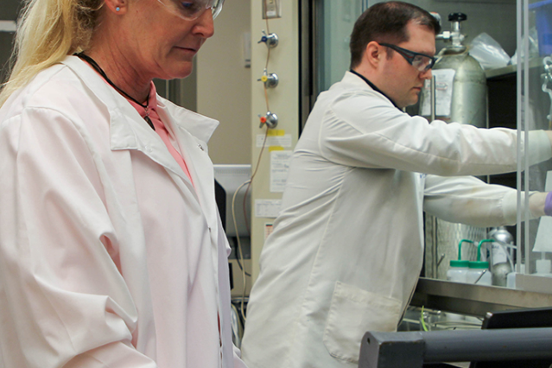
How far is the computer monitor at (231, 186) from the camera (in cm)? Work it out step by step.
Opposite edges: (232, 164), (232, 236)
Real span ~ 30.3 cm
Apparent span = 236 - 164 = 72 px
Focal length ~ 760 px
Distance from the camera = focal length * real span / apparent span = 760 * 30.3 / 72 = 319.8 cm
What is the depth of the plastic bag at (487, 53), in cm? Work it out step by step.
Opposite edges: (475, 36), (504, 66)
Real span ~ 13.7 cm
Apparent span = sqrt((504 - 475)**2 + (66 - 36)**2) = 42 px
Distance from the camera = focal length * real span / apparent span = 760 * 13.7 / 42 = 247.9 cm
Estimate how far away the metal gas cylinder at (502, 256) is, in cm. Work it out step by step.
Opposite edges: (501, 226), (501, 286)
Real span ~ 18.8 cm
Apparent span = 286 - 226 = 60 px
Distance from the camera = focal length * real span / apparent span = 760 * 18.8 / 60 = 238.1 cm
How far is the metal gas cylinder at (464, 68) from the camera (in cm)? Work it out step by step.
Opposite edges: (451, 12), (482, 127)
Real span ~ 38.5 cm
Apparent span = sqrt((482 - 451)**2 + (127 - 12)**2) = 119 px
Distance from the camera = focal length * real span / apparent span = 760 * 38.5 / 119 = 245.9 cm
